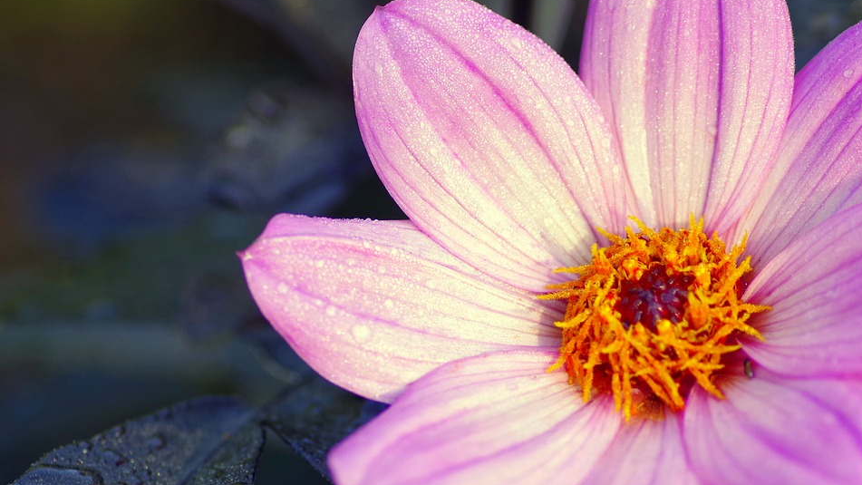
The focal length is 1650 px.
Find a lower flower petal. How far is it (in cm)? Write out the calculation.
Pixel: (381, 303)
Edges: (241, 266), (557, 337)
Size in the image = √((557 − 241)² + (337 − 266)²) = 324 px
Physical size ≈ 3.4 cm
Depth = focal length × physical size ÷ size in the image = 1650 × 3.4 ÷ 324 = 17.3 cm
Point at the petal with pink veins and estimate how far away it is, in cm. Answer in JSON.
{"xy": [689, 64], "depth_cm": 18.5}
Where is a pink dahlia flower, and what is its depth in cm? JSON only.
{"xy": [636, 262], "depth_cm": 19.1}
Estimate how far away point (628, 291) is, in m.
0.19
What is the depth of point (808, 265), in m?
0.17
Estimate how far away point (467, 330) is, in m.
0.18
